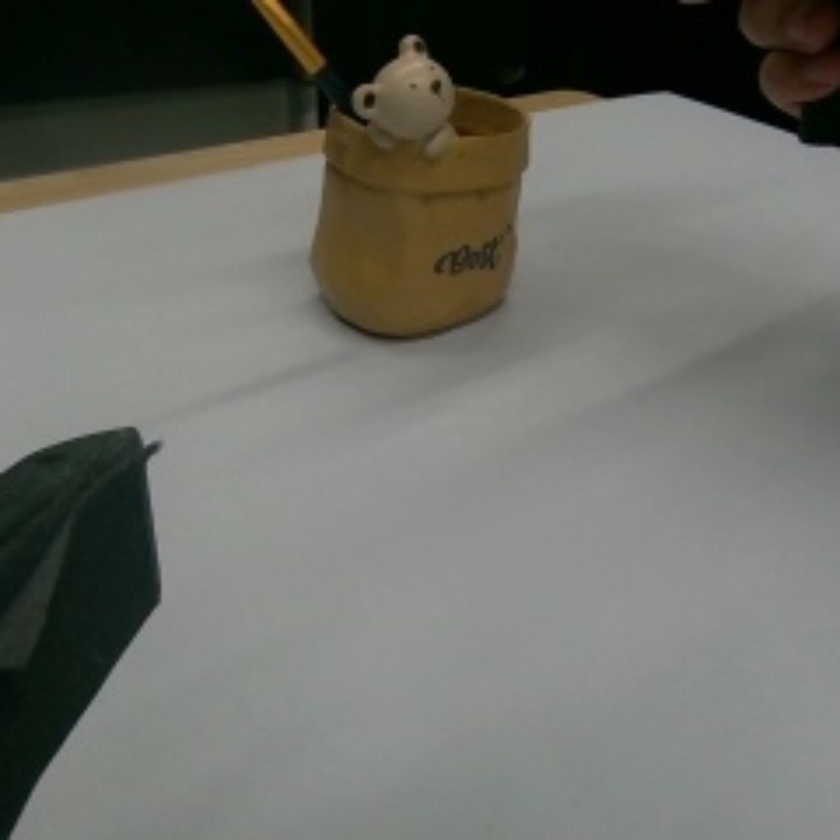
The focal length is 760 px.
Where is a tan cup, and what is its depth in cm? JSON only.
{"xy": [414, 236], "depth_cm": 27.2}
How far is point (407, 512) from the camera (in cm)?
22.5
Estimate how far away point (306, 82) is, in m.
1.682
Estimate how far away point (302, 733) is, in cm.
16.8
